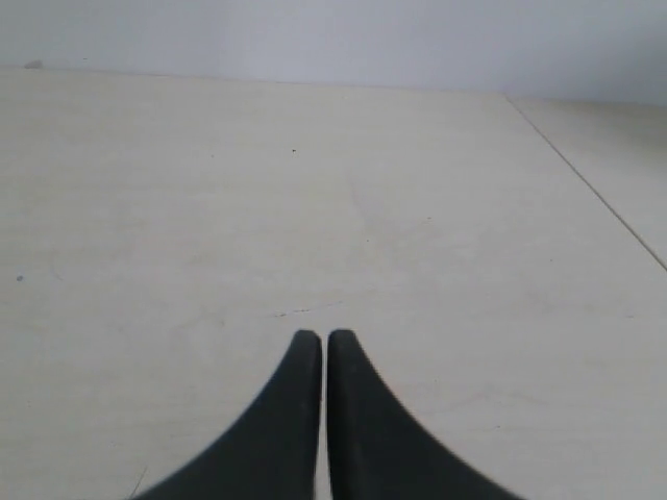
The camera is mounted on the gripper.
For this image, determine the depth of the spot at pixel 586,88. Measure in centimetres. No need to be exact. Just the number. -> 72
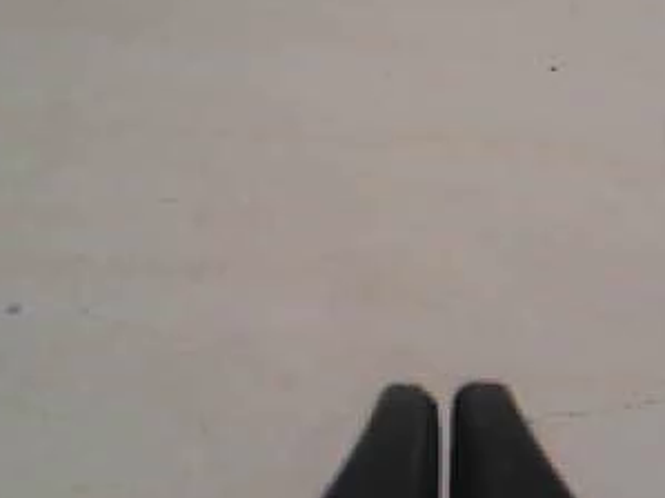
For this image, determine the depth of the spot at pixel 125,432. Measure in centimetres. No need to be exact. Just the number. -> 35
